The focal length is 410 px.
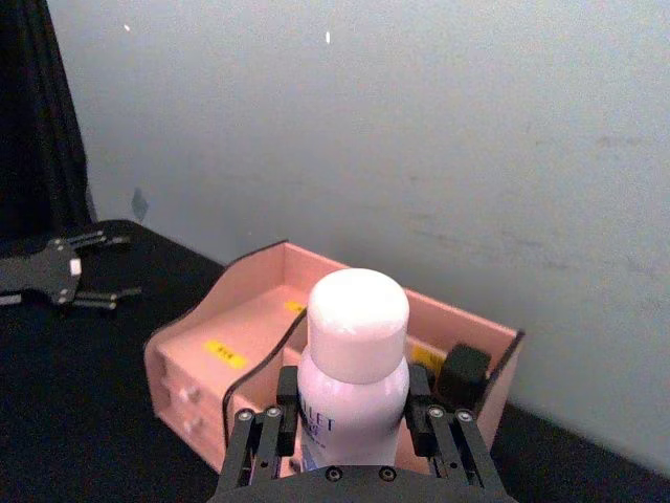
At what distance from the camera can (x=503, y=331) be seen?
34.5 centimetres

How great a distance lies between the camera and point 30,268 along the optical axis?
39.0 cm

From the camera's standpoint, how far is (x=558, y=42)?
341 mm

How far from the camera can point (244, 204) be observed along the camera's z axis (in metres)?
0.653

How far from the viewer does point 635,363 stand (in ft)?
1.248

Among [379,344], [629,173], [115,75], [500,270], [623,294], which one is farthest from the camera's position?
[115,75]

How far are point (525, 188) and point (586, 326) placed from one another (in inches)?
5.80

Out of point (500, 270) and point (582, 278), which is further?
point (500, 270)

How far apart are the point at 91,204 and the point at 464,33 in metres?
0.947

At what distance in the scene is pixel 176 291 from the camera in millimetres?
636

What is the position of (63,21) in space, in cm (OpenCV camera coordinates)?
(-53.5, -45.8, 81.3)

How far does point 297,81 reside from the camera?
1.691ft

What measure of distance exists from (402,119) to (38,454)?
477 mm

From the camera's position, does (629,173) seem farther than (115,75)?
No

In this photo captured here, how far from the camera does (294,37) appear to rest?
49.8cm

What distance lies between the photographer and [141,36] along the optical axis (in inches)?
26.66

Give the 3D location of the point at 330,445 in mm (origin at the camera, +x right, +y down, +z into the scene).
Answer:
(-1, 68, 143)

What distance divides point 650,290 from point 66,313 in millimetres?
530

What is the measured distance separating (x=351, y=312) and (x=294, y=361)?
0.793 feet

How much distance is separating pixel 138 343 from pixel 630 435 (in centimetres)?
55.4

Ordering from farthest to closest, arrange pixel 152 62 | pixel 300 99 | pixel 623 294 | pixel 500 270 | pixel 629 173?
pixel 152 62
pixel 300 99
pixel 500 270
pixel 623 294
pixel 629 173

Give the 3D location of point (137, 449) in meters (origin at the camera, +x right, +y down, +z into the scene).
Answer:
(-0.180, 0.183, 0.378)

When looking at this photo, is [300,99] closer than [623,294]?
No
